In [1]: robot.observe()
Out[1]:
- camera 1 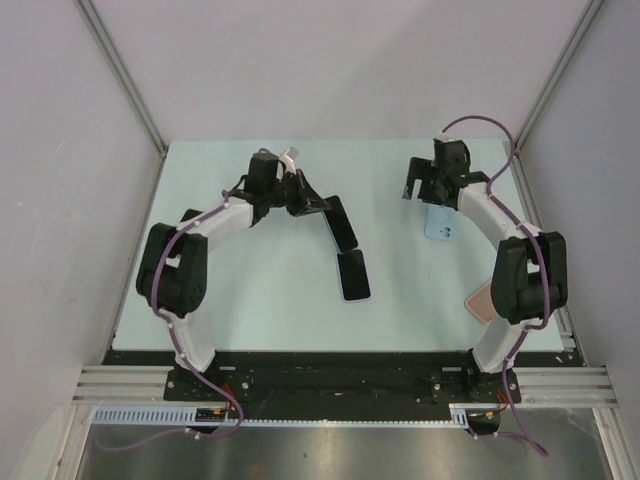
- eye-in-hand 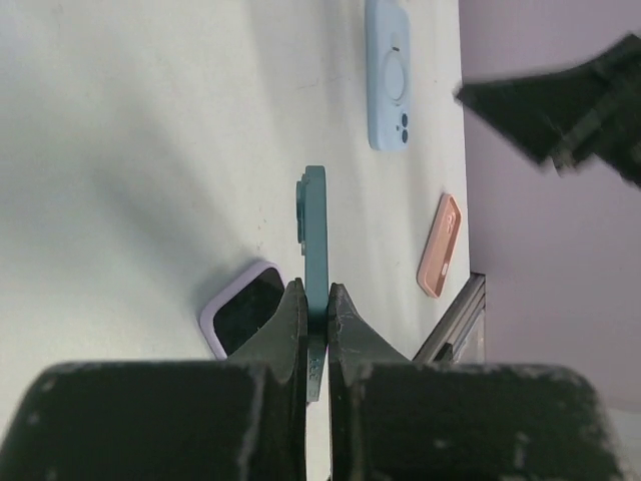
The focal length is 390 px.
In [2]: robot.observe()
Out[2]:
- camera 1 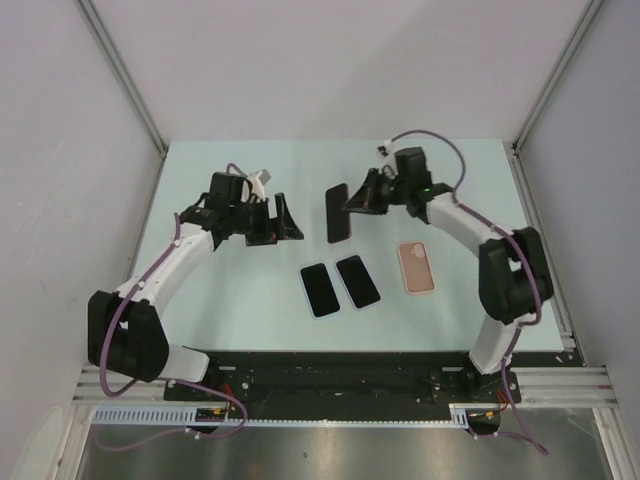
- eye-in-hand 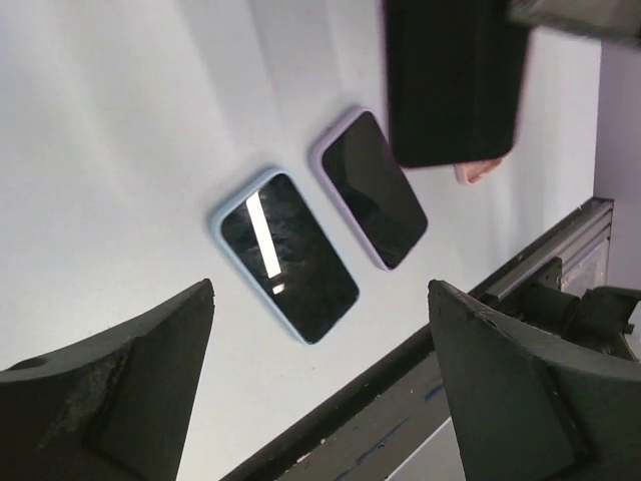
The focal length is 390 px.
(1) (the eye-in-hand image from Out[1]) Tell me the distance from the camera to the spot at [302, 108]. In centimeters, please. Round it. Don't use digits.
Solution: thirty-three centimetres
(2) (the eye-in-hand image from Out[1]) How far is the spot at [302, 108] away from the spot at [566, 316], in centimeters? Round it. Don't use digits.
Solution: sixty-nine centimetres
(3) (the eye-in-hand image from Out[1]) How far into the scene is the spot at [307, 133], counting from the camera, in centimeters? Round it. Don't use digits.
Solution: thirty-four centimetres
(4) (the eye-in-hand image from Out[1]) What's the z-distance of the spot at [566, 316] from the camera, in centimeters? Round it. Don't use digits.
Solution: seventy-five centimetres
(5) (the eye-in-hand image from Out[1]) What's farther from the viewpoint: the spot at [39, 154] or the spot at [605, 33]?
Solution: the spot at [605, 33]
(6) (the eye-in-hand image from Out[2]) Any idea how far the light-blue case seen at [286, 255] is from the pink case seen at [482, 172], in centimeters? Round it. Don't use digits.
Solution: twenty-eight centimetres
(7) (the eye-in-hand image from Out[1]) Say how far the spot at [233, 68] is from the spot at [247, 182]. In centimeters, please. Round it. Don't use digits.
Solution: eight centimetres
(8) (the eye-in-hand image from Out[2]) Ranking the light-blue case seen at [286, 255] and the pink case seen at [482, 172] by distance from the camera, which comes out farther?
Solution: the pink case
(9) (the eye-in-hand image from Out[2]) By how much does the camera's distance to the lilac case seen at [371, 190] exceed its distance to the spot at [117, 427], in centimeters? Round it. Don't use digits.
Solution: twenty-seven centimetres
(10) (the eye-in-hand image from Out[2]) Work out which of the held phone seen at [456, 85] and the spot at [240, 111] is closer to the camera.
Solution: the held phone seen at [456, 85]
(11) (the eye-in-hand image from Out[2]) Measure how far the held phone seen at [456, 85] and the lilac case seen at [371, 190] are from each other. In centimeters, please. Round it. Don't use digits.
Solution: sixteen centimetres
